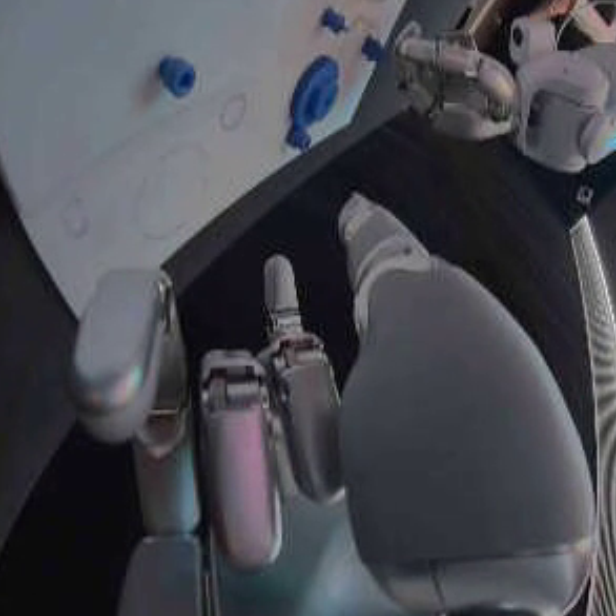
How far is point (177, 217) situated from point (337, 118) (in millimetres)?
251

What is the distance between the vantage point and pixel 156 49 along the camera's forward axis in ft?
0.319

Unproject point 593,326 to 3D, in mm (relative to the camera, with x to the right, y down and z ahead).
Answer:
(1850, 80, 1229)

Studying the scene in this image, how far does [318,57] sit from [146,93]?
170mm

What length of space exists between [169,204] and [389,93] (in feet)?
1.501

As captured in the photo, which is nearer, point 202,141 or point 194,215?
point 202,141

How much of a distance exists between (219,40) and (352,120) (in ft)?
1.067

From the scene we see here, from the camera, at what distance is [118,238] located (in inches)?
6.29

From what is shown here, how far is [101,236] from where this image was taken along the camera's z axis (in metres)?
0.146

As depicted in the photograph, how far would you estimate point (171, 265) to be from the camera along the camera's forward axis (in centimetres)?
24.0

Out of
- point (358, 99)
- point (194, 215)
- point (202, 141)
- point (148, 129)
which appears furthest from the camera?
point (358, 99)

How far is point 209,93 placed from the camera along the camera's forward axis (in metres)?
0.152

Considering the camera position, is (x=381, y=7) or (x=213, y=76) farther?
(x=381, y=7)

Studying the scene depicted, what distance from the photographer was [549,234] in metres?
1.685

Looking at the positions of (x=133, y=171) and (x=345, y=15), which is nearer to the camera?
(x=133, y=171)

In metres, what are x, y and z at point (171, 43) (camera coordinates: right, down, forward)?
(-0.065, -0.095, 0.101)

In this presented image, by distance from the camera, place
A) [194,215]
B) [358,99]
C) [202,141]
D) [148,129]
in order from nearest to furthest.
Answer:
[148,129], [202,141], [194,215], [358,99]

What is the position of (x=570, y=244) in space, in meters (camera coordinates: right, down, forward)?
(2.342, -0.498, 1.814)

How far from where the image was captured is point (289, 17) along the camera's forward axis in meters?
0.159

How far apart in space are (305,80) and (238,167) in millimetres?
84

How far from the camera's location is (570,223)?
1990mm

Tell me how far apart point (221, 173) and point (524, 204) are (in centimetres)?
233.4

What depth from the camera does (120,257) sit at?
0.171 meters
